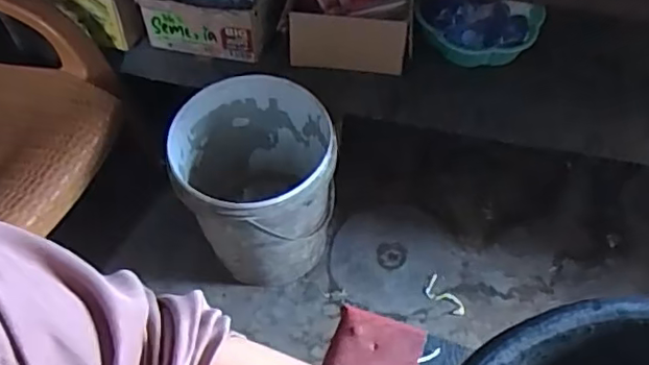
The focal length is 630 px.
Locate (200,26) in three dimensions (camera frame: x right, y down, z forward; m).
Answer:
(-0.251, -0.317, 1.273)

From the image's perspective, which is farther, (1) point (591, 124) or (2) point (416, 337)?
(1) point (591, 124)

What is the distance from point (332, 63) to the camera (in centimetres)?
128.7

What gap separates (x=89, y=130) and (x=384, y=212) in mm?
664

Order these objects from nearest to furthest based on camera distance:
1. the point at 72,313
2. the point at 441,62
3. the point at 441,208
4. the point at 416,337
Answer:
the point at 72,313 → the point at 416,337 → the point at 441,62 → the point at 441,208

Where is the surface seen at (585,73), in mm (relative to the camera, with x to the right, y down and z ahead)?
(491, -205, 1177)

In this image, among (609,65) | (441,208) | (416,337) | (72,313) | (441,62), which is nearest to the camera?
(72,313)

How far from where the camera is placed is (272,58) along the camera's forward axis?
1300 mm

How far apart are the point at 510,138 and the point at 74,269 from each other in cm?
111.8

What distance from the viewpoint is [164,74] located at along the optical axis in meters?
1.35

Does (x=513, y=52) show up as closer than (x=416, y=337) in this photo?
No

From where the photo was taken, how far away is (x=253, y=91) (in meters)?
1.24

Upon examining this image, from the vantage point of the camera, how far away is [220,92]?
1230 mm

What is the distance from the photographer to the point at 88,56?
1.30 meters

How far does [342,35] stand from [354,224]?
43.5 centimetres

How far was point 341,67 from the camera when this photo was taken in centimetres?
129.2

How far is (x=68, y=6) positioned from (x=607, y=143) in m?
1.14

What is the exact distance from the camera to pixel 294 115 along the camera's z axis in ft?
4.18

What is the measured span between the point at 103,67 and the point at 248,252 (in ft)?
1.66

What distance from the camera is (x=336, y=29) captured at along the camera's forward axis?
1.23 metres

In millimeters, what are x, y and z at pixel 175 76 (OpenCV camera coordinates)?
(-321, -229, 1355)

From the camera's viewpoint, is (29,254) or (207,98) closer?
(29,254)

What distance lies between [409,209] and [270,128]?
380mm
